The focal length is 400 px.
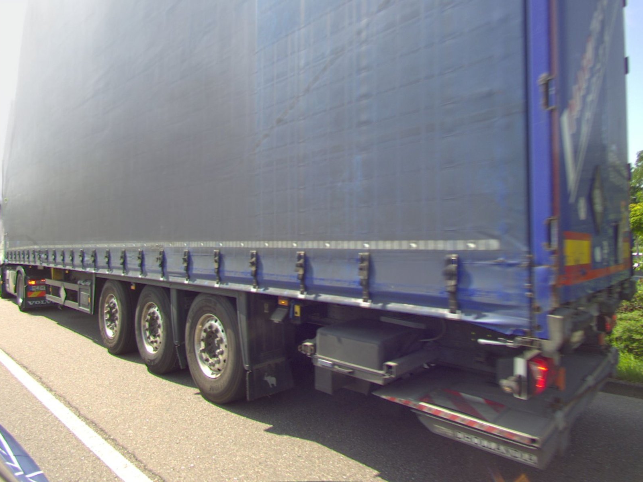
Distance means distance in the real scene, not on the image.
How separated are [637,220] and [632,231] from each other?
42 mm

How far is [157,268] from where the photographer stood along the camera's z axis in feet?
14.3

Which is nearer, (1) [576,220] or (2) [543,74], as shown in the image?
(1) [576,220]

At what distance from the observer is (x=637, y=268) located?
1.54 metres

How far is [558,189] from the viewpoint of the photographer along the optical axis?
5.70 feet

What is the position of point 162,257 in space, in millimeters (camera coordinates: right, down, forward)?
(-1716, 170, 4303)

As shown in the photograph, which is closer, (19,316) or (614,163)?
(614,163)

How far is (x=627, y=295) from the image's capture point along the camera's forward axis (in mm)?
1548

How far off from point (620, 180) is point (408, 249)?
0.99 m

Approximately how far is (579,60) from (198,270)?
316 centimetres

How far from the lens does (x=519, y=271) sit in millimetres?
1839

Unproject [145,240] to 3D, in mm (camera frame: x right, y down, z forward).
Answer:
(-2019, -7, 4594)

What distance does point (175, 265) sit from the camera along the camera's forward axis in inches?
160

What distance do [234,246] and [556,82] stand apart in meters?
2.50

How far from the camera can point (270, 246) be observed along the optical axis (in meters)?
3.04

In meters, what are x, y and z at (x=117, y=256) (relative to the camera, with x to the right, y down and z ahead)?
(-2.62, 0.19, 5.14)

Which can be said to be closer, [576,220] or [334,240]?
[576,220]

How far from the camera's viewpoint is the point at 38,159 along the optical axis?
8.34 m

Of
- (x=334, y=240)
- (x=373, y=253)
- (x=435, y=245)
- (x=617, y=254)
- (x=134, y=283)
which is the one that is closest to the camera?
(x=617, y=254)

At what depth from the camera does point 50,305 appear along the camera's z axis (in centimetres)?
884

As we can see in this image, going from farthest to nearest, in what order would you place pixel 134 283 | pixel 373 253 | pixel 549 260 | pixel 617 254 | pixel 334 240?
pixel 134 283 → pixel 334 240 → pixel 373 253 → pixel 549 260 → pixel 617 254

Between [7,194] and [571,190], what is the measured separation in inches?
549

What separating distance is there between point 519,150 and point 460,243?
499 millimetres
